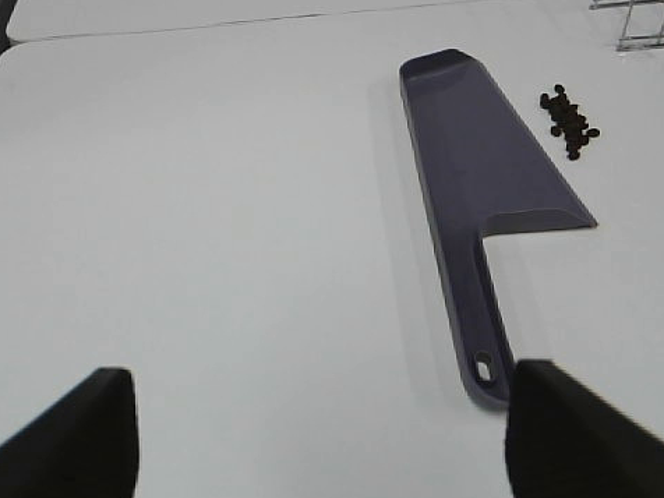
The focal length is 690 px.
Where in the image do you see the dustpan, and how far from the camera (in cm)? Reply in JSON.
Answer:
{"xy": [488, 179], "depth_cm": 50.4}

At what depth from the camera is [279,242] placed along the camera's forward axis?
0.472 metres

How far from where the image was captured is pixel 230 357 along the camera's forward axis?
1.363ft

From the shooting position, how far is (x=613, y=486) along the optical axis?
0.283 ft

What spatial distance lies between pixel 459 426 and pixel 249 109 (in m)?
0.309

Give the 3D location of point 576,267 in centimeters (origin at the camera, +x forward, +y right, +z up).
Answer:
(45.3, 15.9, -1.2)

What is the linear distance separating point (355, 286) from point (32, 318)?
20.6 cm

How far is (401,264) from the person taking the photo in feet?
1.497

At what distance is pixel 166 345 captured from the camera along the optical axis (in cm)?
42.2

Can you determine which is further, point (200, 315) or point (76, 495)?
point (200, 315)

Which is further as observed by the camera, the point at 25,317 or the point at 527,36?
the point at 527,36

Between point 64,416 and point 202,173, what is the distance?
431 millimetres

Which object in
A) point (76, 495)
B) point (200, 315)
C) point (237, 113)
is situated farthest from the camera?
point (237, 113)

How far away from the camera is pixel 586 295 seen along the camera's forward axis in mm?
440

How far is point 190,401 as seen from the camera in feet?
1.306

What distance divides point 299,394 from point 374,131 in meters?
0.232

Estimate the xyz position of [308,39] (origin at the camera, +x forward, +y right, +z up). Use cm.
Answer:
(62.2, -2.1, 19.0)

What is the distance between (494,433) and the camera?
1.255ft
